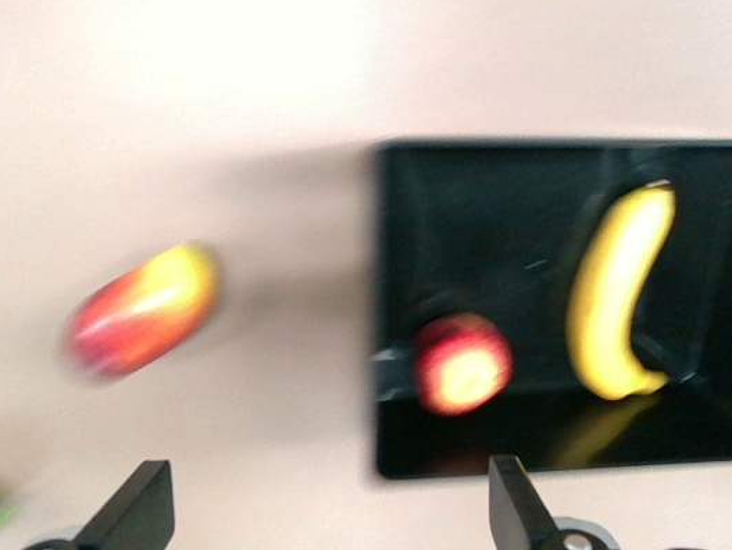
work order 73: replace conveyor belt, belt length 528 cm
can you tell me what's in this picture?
a robot gripper is over a pale surface with a red and yellow mango-like fruit on it, next to a black tray holding a banana and a round red fruit.
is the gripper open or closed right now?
the gripper is open.
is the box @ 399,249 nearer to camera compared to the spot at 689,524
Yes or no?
Yes
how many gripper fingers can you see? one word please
two
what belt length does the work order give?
528 cm
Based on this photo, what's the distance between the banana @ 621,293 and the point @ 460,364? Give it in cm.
14.1cm
